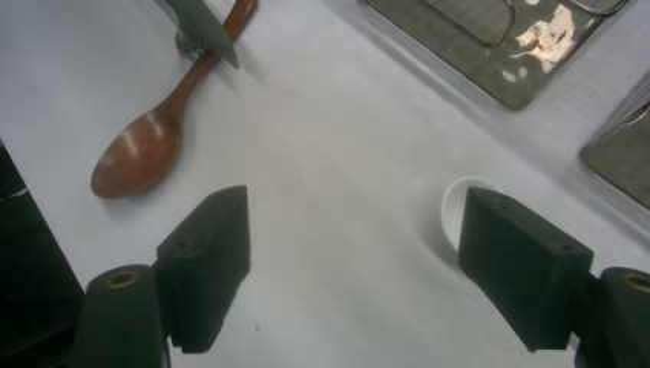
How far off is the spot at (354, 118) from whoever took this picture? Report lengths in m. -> about 0.218 meters
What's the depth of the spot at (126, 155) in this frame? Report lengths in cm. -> about 19.3 centimeters
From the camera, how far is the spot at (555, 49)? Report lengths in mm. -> about 232 millimeters
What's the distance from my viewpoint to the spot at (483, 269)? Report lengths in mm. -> about 87 millimeters
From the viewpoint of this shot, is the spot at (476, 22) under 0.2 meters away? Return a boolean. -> false
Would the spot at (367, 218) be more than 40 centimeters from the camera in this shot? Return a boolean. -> false
